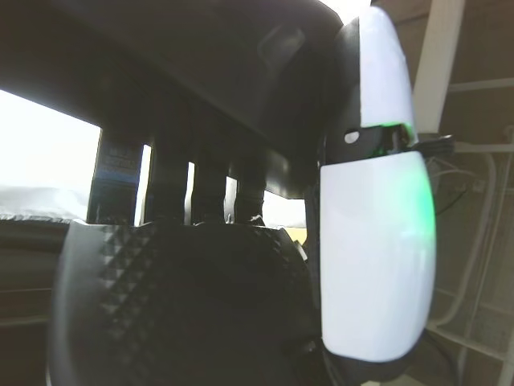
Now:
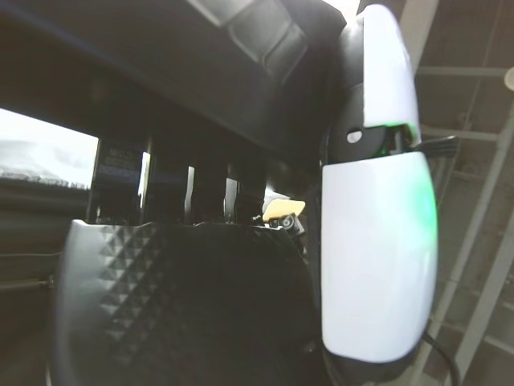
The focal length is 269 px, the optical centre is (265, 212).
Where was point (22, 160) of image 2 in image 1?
[46, 204]
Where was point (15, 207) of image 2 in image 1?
[41, 246]
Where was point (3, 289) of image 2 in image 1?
[38, 322]
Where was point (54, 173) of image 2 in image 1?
[74, 214]
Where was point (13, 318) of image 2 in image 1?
[45, 349]
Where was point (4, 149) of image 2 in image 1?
[32, 196]
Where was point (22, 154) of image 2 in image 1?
[47, 199]
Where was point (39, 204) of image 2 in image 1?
[62, 242]
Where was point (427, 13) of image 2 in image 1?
[451, 33]
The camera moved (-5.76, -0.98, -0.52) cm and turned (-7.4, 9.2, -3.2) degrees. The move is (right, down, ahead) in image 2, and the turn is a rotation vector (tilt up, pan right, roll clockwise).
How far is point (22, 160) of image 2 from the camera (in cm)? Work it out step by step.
Match in image 1: (46, 204)
Lens distortion: too large to triangulate
Depth by eye ≈ 28.4 cm
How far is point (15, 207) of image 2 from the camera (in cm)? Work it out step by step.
Match in image 1: (41, 246)
Lens distortion: too large to triangulate
Depth by eye ≈ 29.7 cm
